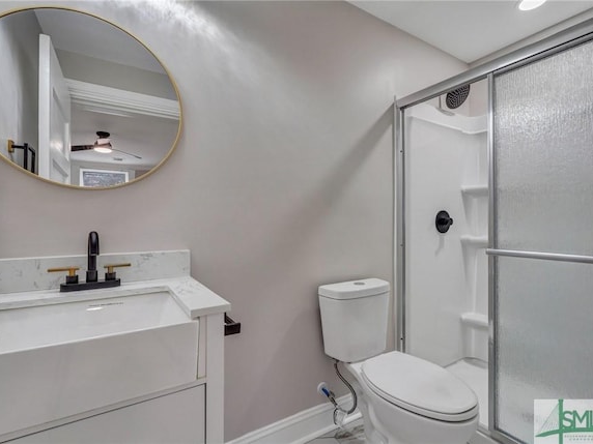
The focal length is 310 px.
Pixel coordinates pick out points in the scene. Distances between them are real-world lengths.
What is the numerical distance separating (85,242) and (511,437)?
1.99 metres

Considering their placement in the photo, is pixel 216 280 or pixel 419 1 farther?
pixel 419 1

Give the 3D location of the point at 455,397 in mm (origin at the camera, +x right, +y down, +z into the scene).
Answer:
(616, 681, 1160)

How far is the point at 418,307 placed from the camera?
2.03 metres

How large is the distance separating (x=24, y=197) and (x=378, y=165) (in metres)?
1.72

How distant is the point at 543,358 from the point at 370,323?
0.75 metres

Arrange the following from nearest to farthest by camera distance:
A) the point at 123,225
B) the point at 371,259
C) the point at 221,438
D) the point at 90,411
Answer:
the point at 90,411
the point at 221,438
the point at 123,225
the point at 371,259

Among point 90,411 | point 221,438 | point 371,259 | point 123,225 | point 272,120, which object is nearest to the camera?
point 90,411

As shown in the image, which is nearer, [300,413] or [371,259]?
[300,413]

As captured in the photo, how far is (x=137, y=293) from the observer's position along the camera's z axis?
109cm

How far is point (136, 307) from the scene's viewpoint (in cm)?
107

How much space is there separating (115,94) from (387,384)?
5.26ft

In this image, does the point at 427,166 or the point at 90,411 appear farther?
the point at 427,166

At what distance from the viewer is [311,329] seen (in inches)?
66.2

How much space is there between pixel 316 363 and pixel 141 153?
4.48 feet

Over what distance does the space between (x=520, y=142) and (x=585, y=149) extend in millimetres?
239

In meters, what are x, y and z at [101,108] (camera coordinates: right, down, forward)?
(-0.74, -0.44, 1.21)

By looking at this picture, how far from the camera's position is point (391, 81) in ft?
6.56

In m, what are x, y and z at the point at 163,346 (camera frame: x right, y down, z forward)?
(-0.32, 0.30, 0.75)

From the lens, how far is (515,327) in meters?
1.37

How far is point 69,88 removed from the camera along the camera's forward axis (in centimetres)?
115

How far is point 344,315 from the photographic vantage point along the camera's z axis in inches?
61.3

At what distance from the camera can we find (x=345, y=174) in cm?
181
